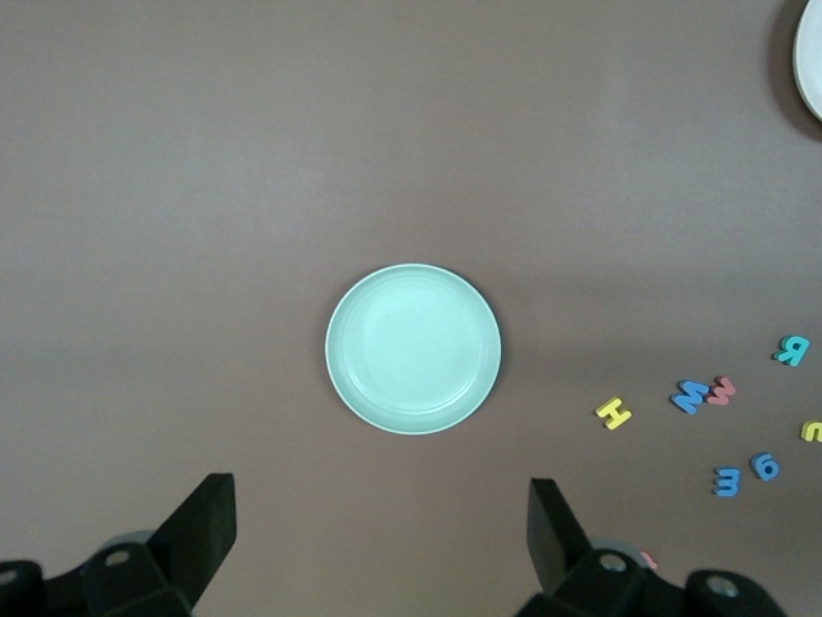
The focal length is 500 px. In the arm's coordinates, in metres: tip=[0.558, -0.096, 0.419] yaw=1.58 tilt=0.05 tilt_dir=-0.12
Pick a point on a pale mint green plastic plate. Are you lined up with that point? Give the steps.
Pale mint green plastic plate: pixel (412, 339)
Going straight down, the gripper lands at: (408, 318)
Offset right in the picture ≈ 0.005 m
Offset up in the picture ≈ -0.026 m
Picture right, in the arm's axes = (cos(yaw), sin(yaw)) = (cos(1.58), sin(1.58)) = (-0.009, 1.000)
Picture up, in the arm's axes = (-sin(yaw), cos(yaw)) = (-1.000, -0.009)
Move = offset right × picture right + offset up × picture up = 0.005 × (-0.009, 1.000) + (-0.026) × (-1.000, -0.009) = (0.026, 0.005) m
New position = tip + move = (0.558, -0.096) + (0.026, 0.005) = (0.584, -0.091) m
Length of the move = √(0.026² + 0.005²) = 0.026 m
Lined up (within 0.02 m)? 0.026 ≥ 0.02, so no
